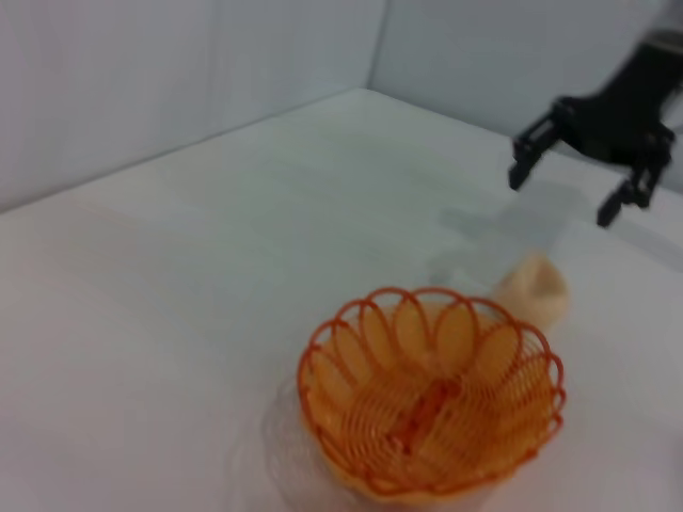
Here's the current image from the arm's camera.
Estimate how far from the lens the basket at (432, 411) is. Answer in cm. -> Around 34.7 cm
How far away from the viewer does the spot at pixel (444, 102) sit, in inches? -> Around 35.7 in
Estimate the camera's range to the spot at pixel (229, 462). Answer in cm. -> Around 30.9 cm
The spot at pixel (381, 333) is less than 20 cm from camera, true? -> No
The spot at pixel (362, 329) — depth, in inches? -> Around 14.2 in
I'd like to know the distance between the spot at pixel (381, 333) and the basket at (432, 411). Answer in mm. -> Around 52 mm
